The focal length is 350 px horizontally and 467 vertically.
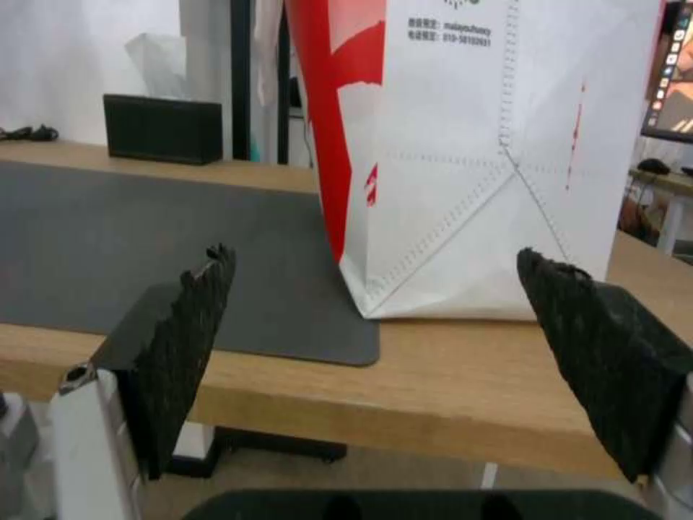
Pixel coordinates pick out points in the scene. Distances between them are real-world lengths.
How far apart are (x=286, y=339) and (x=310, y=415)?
49 mm

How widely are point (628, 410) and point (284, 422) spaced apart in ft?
0.520

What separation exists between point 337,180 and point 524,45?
0.139 metres

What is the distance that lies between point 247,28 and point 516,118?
2.827 feet

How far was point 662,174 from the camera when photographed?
1179 millimetres

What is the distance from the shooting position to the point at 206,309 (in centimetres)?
10.7

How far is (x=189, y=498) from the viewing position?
1027mm

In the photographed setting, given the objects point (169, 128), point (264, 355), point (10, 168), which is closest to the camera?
point (264, 355)

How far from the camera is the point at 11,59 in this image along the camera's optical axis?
819mm

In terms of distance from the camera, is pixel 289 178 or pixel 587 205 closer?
pixel 587 205

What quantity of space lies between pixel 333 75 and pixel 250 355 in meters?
0.150

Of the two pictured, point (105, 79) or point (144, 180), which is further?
point (105, 79)

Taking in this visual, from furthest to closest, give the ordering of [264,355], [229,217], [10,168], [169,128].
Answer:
[169,128] → [10,168] → [229,217] → [264,355]

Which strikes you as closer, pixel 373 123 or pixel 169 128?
pixel 373 123

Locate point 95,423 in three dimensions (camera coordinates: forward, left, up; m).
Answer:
(0.064, 0.047, -0.023)

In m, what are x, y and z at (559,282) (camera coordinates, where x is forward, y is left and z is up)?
(0.104, -0.063, -0.005)

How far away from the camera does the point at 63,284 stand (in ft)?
0.910

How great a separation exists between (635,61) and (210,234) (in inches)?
15.14

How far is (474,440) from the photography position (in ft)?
0.605

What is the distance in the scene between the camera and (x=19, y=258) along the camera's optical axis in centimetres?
31.2

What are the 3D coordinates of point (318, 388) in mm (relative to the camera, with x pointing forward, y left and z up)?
(194, 16, -54)

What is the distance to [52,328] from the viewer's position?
230 mm

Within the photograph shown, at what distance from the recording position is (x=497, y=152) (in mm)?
233
